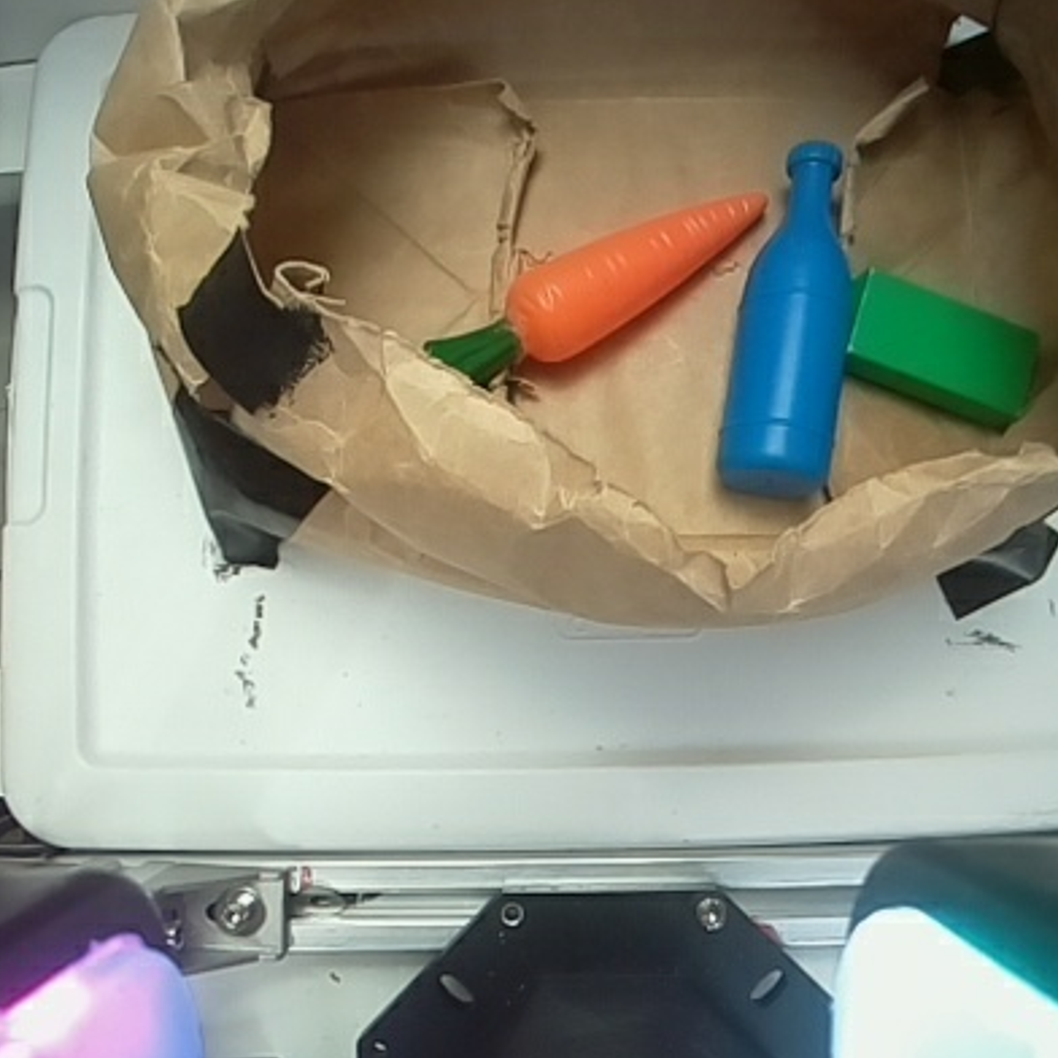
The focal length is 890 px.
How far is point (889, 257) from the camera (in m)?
0.285
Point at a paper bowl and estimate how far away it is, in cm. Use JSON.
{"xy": [473, 479], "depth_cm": 17.0}
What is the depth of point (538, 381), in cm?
29.0
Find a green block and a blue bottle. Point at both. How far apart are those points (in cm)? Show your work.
Green block: at (943, 352), depth: about 27.0 cm
Blue bottle: at (789, 327), depth: about 25.8 cm
Gap across the image: about 5.3 cm
Depth gap = 27.0 - 25.8 = 1.2 cm
Total distance = sqrt(gap across the image^2 + depth gap^2) = sqrt(5.3^2 + 1.2^2) = 5.4 cm
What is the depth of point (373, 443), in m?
0.178
